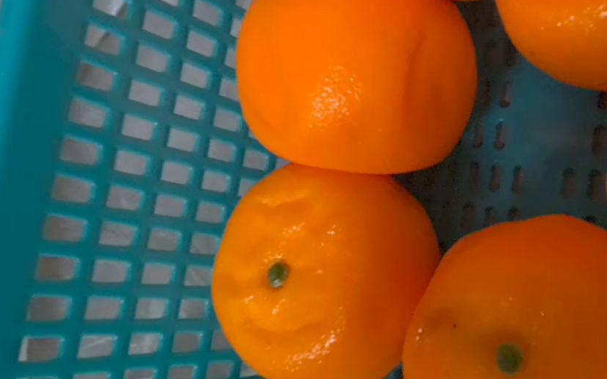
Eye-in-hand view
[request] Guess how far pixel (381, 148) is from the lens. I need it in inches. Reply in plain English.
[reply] Approximately 5.6 inches.
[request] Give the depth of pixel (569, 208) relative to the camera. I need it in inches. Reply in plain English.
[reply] The camera is 5.9 inches from pixel (569, 208).
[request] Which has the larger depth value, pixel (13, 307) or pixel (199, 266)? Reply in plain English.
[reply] Pixel (199, 266), I'd say.
